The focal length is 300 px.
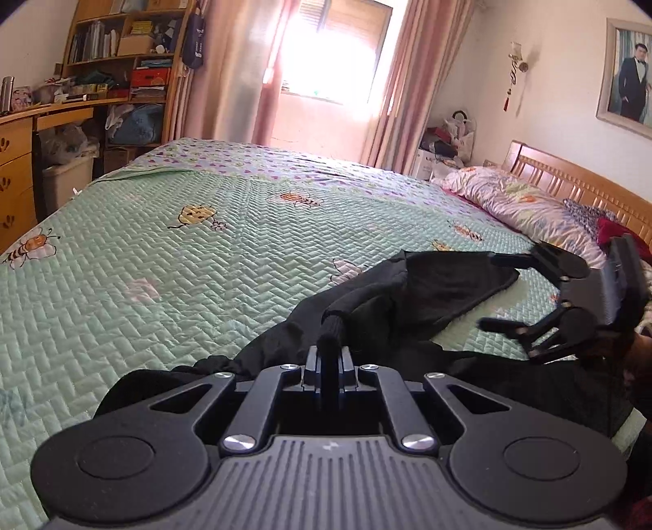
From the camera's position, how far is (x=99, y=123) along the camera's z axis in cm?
138.8

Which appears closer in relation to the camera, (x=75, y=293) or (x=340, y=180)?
(x=75, y=293)

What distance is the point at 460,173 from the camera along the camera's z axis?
5.615ft

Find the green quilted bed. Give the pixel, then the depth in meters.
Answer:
(163,261), 0.383 meters

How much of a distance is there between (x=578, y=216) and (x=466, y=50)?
210.8 centimetres

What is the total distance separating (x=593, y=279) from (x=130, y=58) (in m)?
2.434

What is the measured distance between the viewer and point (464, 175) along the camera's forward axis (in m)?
1.654

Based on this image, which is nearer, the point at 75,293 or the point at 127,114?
the point at 75,293

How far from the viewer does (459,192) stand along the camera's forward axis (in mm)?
1635

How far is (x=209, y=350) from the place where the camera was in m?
0.281

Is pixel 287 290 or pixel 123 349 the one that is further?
pixel 287 290

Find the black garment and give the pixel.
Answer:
(428,294)

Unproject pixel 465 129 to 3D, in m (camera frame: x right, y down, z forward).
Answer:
(1.185, -1.338, 2.276)

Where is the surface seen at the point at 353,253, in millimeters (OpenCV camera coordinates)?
(39, -50, 558)

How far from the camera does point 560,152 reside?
4.806ft

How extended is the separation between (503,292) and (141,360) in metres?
0.658

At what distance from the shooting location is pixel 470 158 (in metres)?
2.332

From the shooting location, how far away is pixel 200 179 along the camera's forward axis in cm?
73.8

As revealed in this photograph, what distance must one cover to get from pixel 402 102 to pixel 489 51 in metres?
1.027
